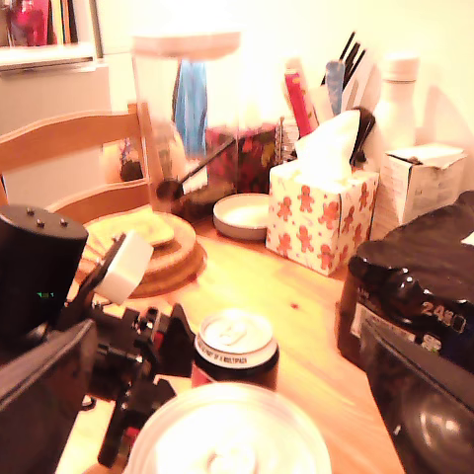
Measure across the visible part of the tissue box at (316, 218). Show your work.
Actual span ≈ 13.8 cm
Endpoints: (269, 211), (370, 226)
Apparent span = √((370 - 269)² + (226 - 211)²) = 102 px
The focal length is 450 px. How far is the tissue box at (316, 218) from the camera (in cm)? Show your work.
Depth = focal length · actual span / apparent span = 450 · 13.8 / 102 = 60.9 cm
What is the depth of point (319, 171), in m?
0.57
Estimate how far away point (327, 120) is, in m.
0.60
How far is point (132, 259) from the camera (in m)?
0.31
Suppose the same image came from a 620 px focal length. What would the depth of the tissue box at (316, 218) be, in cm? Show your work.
Depth = focal length · actual span / apparent span = 620 · 13.8 / 102 = 83.9 cm
